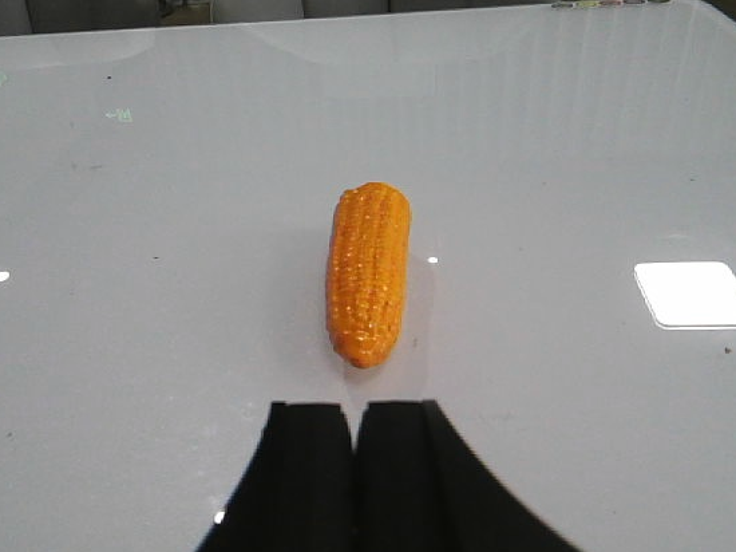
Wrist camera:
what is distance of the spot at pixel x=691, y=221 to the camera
0.431 m
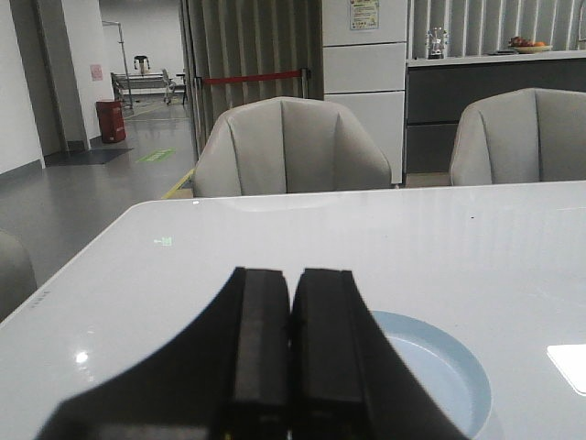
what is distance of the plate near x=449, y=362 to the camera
0.403 m
